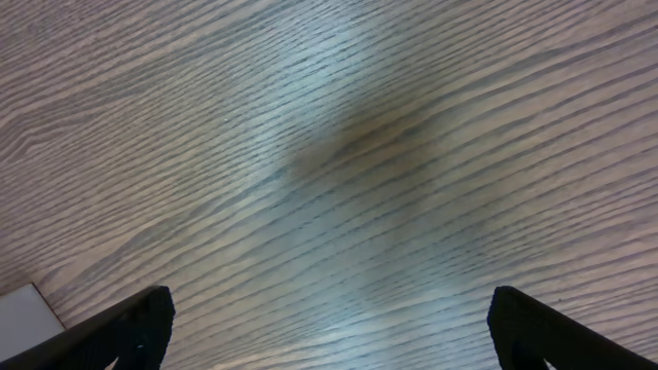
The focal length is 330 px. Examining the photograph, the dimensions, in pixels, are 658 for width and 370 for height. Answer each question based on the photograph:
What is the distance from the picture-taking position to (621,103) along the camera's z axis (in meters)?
0.19

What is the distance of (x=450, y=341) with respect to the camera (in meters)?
0.24

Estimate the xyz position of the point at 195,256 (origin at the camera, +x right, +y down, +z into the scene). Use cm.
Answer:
(-9.2, 5.1, 23.4)

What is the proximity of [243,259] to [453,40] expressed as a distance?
192mm

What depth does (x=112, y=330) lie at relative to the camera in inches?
2.79

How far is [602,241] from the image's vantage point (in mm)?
209

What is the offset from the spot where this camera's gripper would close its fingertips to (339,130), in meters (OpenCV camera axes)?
(0.009, -0.068, 0.110)

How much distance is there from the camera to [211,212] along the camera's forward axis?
8.84 inches

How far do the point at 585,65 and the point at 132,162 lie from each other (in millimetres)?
281

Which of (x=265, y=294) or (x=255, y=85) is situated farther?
(x=265, y=294)

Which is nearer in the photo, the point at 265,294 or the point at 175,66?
the point at 175,66

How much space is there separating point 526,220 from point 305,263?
14.6cm

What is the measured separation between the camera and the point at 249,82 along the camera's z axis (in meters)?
0.20

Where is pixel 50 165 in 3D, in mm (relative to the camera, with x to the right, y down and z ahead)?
(-188, -12, 225)

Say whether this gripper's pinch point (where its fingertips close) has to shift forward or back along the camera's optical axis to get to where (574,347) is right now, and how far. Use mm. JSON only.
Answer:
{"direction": "back", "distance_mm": 32}

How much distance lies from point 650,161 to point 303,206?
8.23 inches

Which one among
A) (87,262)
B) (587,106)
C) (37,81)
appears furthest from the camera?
(87,262)

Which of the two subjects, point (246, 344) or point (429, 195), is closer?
point (429, 195)

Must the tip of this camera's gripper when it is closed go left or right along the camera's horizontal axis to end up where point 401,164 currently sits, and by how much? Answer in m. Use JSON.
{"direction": "right", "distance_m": 0.047}

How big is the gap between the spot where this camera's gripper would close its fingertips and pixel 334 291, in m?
0.14

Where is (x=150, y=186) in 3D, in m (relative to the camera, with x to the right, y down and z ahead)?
(-0.118, 0.002, 0.223)

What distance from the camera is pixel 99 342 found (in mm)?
67

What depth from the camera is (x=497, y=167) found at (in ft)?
0.67

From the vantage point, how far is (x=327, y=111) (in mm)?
202

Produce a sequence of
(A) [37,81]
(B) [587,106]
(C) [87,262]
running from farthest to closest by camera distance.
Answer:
(C) [87,262], (A) [37,81], (B) [587,106]

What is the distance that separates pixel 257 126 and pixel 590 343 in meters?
0.18

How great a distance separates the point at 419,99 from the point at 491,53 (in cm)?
4.6
